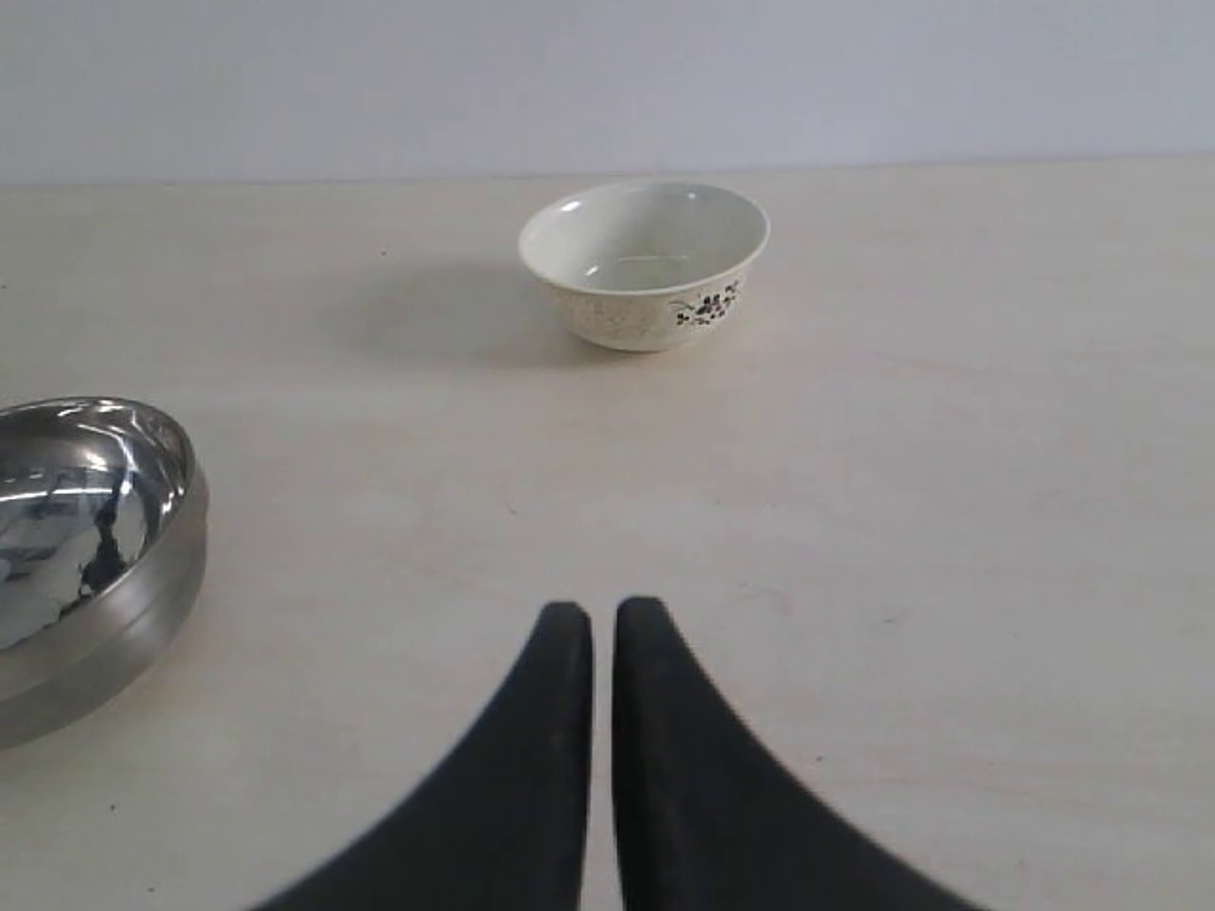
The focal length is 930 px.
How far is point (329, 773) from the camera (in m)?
0.302
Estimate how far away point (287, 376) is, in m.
0.495
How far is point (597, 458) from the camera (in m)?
0.418
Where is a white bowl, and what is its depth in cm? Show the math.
Position in the image: (642, 264)
Edges: (528, 266), (748, 266)
Apparent size = 748 - 528 = 220 px
Real size: about 11.3 cm
Depth = focal length * real size / apparent size = 930 * 11.3 / 220 = 47.8 cm
